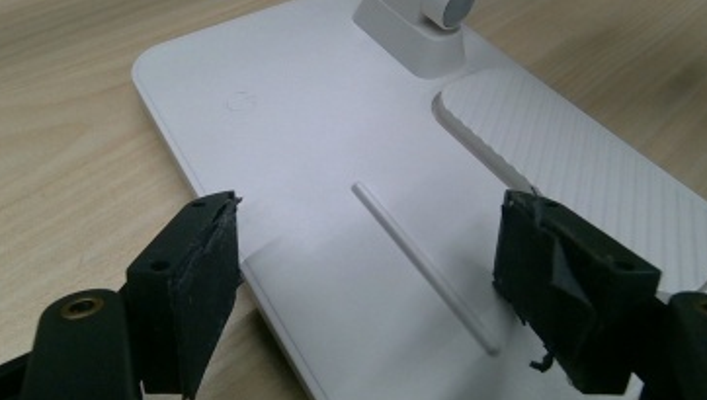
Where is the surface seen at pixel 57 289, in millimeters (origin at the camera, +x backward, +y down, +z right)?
(-109, 24, -79)

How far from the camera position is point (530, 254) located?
84mm

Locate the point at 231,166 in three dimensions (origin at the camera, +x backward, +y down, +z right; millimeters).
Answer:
(-125, -10, -36)

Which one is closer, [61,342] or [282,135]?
[61,342]

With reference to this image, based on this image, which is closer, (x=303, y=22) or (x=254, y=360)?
(x=254, y=360)

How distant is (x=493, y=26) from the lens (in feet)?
0.663

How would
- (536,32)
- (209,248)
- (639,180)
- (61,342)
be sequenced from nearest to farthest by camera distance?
(61,342) → (209,248) → (639,180) → (536,32)

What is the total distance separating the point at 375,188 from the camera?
0.126m

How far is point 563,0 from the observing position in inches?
8.75

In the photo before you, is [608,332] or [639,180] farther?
[639,180]

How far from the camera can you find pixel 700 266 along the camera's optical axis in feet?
0.338

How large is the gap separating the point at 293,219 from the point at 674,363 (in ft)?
0.280

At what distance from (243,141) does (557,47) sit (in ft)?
0.498

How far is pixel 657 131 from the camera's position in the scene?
168mm

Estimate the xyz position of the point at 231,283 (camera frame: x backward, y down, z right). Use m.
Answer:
(-0.088, 0.018, -0.026)

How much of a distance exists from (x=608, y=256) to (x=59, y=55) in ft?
0.644

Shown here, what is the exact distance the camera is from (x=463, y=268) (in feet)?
0.325

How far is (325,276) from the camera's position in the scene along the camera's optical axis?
109 mm

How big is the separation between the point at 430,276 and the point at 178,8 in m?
0.170

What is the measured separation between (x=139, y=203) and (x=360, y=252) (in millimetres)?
70

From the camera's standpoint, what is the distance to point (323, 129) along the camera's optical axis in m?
0.137

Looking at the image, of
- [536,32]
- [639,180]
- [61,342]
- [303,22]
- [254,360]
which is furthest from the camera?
[536,32]
